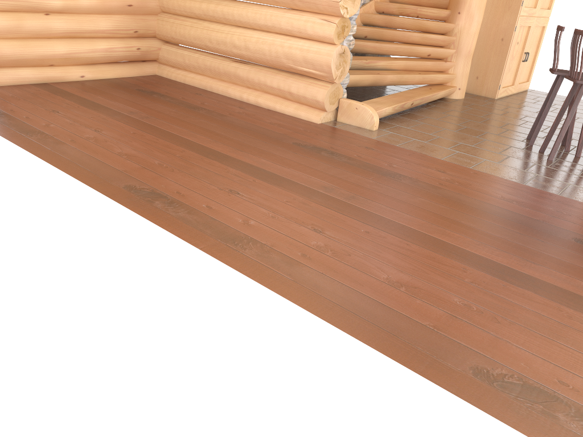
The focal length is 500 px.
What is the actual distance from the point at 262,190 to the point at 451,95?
5436mm

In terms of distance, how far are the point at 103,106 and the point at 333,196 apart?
3.17 metres

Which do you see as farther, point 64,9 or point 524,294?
point 64,9

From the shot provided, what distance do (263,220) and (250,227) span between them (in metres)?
0.15

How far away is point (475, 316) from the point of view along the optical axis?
2.64m

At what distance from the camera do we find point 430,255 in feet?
10.5

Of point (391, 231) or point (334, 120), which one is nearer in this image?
point (391, 231)

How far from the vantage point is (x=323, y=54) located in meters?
5.58

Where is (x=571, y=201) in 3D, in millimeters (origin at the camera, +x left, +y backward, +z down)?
(-2428, -4373, -150)

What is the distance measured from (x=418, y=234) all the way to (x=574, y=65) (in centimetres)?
314

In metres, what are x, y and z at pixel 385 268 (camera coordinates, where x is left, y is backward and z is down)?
(-0.55, -2.99, 0.30)

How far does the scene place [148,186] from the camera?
3.74m

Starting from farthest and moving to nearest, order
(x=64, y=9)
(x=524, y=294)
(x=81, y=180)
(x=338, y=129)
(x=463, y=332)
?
1. (x=64, y=9)
2. (x=338, y=129)
3. (x=81, y=180)
4. (x=524, y=294)
5. (x=463, y=332)

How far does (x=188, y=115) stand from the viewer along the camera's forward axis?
5652 mm

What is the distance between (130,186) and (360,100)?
4.50m

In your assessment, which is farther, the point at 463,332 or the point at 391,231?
the point at 391,231

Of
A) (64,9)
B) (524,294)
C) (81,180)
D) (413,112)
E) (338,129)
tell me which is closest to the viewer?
(524,294)

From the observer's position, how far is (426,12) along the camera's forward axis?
7926 mm

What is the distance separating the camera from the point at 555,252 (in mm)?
3414

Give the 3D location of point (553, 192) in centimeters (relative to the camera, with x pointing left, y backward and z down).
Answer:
(-235, -454, -24)

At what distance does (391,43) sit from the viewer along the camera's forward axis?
25.2 ft

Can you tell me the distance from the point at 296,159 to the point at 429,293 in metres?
2.22

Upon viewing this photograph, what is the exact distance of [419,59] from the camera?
308 inches
